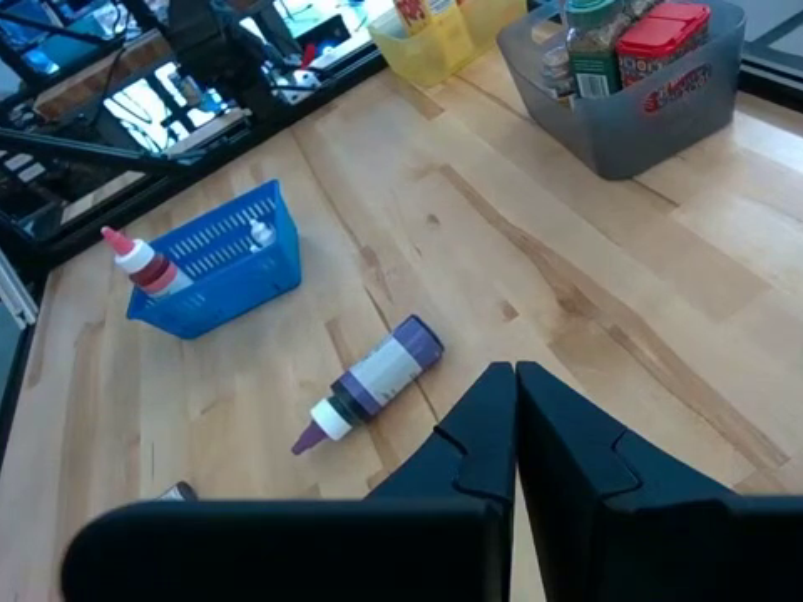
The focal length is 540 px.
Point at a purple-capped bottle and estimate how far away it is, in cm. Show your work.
Position in the image: (405, 353)
Opposite edges: (293, 452), (430, 331)
Span in pixels = √((430 − 293)² + (452 − 331)²) = 183 px
True span ≈ 12.0 cm
Depth = focal length × true span / span in pixels = 540 × 12.0 / 183 = 35.4 cm
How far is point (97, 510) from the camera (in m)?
0.407
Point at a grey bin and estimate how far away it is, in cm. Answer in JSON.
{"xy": [626, 131], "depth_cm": 40.0}
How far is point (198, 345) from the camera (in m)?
0.498
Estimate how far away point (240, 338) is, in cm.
48.1
